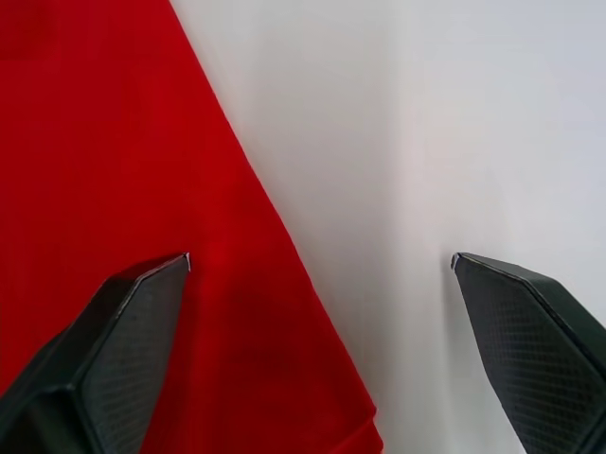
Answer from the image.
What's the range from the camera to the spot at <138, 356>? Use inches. 2.7
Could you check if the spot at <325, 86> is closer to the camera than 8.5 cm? no
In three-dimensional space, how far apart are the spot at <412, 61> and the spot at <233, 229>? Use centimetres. 8.2
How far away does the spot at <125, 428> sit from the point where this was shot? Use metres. 0.063
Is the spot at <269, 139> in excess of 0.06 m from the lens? yes
